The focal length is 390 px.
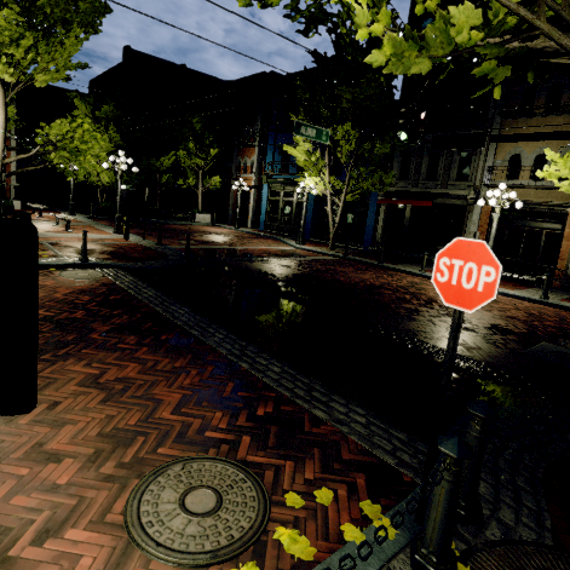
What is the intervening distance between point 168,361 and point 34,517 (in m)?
2.68

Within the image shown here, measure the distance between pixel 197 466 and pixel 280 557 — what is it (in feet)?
3.40

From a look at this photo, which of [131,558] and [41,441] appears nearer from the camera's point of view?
[131,558]

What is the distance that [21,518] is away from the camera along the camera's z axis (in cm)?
263

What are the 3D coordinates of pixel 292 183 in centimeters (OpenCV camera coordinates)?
(49, -721, 2696)

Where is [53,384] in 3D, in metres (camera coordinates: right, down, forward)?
(-2.60, 1.10, 4.35)

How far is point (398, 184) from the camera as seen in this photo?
70.1 feet

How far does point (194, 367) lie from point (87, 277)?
557 cm

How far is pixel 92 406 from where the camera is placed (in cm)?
402

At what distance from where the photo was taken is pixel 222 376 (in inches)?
197

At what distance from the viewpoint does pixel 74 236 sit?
15.0 m

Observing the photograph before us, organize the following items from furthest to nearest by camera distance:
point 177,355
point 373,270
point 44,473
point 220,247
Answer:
point 220,247 > point 373,270 > point 177,355 > point 44,473

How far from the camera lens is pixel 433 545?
7.92 ft

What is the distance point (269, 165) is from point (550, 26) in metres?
27.3

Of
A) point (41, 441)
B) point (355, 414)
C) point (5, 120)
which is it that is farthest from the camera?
point (5, 120)

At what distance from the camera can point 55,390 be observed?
13.9 ft

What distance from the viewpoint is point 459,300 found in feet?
8.12

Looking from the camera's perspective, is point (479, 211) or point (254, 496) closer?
point (254, 496)

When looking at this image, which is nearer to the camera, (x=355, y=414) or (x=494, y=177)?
(x=355, y=414)

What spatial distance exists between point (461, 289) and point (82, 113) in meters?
27.0

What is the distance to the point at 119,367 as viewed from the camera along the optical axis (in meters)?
4.93

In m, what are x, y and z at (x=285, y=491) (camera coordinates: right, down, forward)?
(0.00, 1.65, 3.18)

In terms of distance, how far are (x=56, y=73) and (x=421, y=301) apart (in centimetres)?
1140
